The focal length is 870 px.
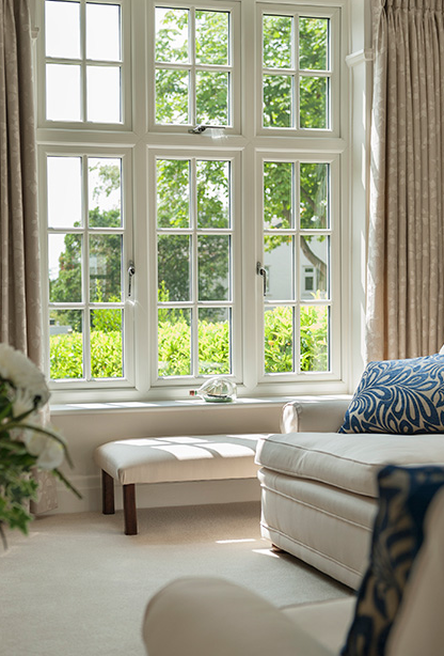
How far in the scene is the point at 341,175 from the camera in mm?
5197

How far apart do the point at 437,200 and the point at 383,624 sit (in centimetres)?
403

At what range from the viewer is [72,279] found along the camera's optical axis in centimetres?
476

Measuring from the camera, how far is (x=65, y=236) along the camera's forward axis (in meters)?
4.75

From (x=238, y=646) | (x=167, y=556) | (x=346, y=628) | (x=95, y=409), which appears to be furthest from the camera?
(x=95, y=409)

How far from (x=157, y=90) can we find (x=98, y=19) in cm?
50

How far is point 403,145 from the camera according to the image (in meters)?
4.88

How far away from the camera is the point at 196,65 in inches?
194

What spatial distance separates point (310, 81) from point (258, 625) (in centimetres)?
427

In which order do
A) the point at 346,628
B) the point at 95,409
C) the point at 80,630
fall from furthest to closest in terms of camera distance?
the point at 95,409 > the point at 80,630 > the point at 346,628

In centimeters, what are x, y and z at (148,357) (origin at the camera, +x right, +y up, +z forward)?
(-41, -17, 488)

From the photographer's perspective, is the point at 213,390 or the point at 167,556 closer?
the point at 167,556

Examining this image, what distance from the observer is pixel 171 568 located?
11.7 feet

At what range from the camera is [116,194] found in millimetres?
4840

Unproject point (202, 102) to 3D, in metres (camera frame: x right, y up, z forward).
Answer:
(-0.11, 1.31, 4.98)

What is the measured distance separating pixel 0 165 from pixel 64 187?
1.69 feet

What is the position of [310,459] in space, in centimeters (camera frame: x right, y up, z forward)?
(35, -53, 348)

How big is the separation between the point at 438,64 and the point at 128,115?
70.5 inches

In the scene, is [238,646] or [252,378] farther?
[252,378]

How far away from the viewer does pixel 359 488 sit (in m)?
3.15

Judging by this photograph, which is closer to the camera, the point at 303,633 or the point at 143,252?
the point at 303,633

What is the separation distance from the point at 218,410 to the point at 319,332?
87 centimetres

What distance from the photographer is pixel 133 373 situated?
16.0ft
